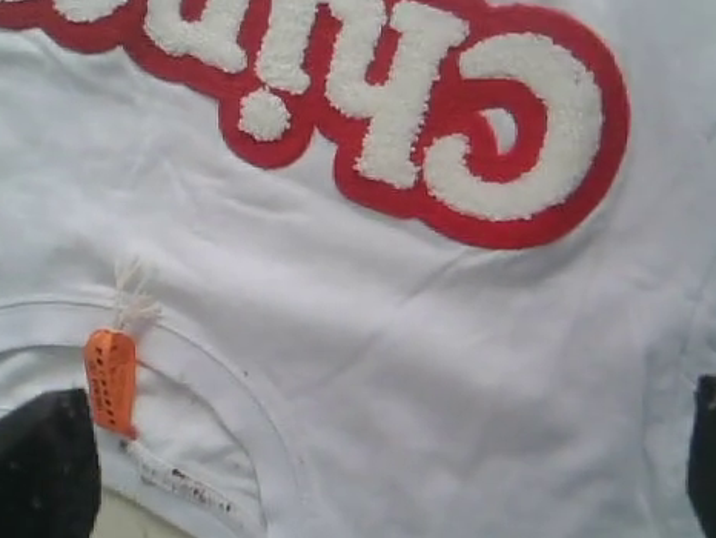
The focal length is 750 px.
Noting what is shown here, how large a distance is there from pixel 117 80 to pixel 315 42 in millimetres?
85

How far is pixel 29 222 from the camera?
32.8 centimetres

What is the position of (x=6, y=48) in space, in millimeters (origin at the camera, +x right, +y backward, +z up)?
(-146, -319, 92)

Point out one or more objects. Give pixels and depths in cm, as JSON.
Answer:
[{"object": "collar", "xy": [249, 426], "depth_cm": 31.2}, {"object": "orange tag", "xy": [111, 380], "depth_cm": 30.6}]

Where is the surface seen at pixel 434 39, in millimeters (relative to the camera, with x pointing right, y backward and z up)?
(27, -269, 83)

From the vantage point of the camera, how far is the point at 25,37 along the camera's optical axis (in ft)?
1.027

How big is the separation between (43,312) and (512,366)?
0.197 meters

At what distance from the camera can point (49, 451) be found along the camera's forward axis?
107mm

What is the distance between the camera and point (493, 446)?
289 millimetres

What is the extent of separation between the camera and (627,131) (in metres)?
0.262

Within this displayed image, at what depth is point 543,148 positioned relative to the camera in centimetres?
26.8

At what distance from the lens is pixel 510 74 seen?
26.6 centimetres

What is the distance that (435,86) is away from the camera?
27.2cm

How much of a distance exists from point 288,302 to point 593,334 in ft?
0.385

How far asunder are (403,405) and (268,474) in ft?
0.210
